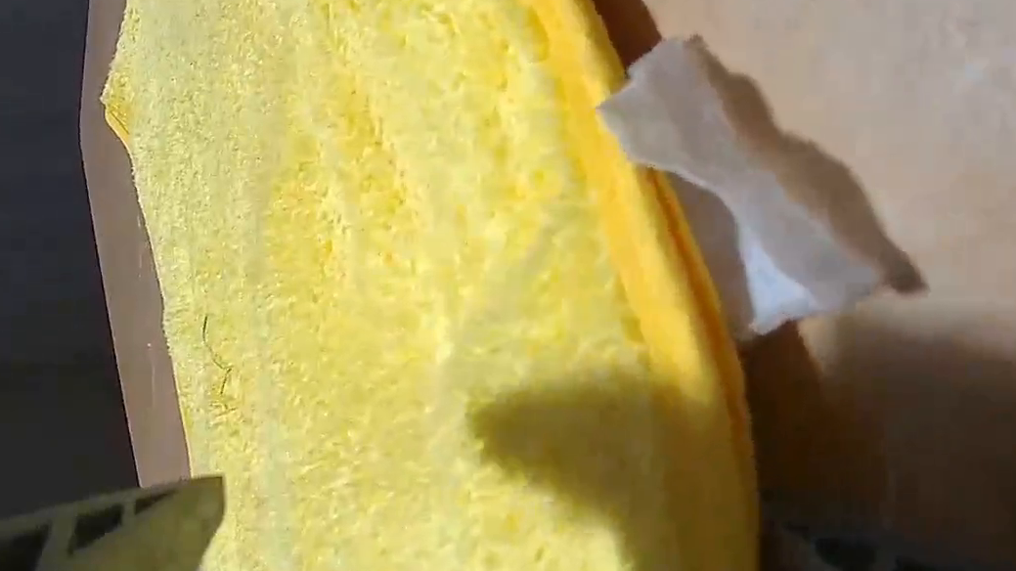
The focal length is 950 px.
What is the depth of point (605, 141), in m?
0.115
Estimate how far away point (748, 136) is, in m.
0.107
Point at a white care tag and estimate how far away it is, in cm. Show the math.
Location: (754, 203)
Opposite edges: (690, 228), (820, 148)
Size in the image = √((820 - 690)² + (228 - 148)²) = 153 px
True size ≈ 1.7 cm
Depth = focal length · true size / size in the image = 950 · 1.7 / 153 = 10.6 cm
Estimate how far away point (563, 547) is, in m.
0.127
